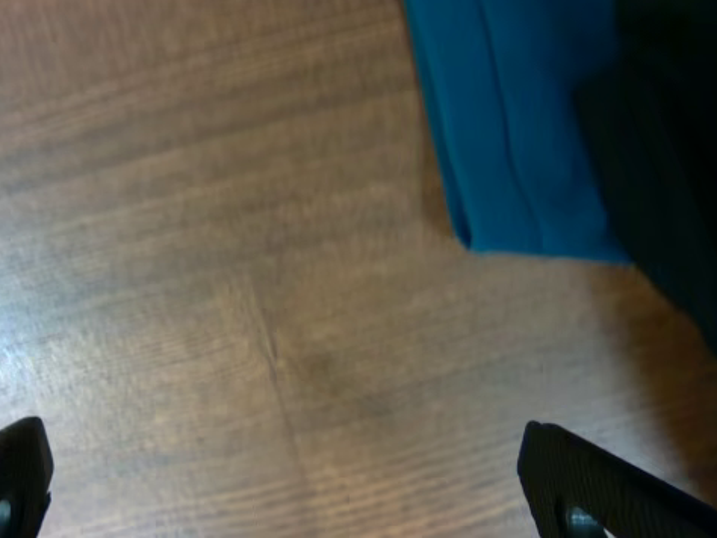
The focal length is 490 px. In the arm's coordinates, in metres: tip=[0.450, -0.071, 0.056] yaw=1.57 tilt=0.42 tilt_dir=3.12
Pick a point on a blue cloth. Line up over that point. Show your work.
Blue cloth: pixel (507, 47)
Going straight down, the gripper lands at: (294, 370)
Error right in the picture ~ 0.063 m
Error up in the picture ~ 0.100 m
Picture right, in the arm's axes = (cos(yaw), sin(yaw)) = (cos(1.57), sin(1.57)) = (0.001, 1.000)
Picture up, in the arm's axes = (-sin(yaw), cos(yaw)) = (-1.000, 0.001)
Move = error right * picture right + error up * picture up = 0.063 * (0.001, 1.000) + 0.100 * (-1.000, 0.001) = (-0.100, 0.063) m
Target = tip + move = (0.450, -0.071) + (-0.100, 0.063) = (0.350, -0.008) m
Distance to move = sqrt((-0.100)**2 + 0.063**2) = 0.118 m
Already lined up (within 0.02 m)? 0.118 >= 0.02, so no
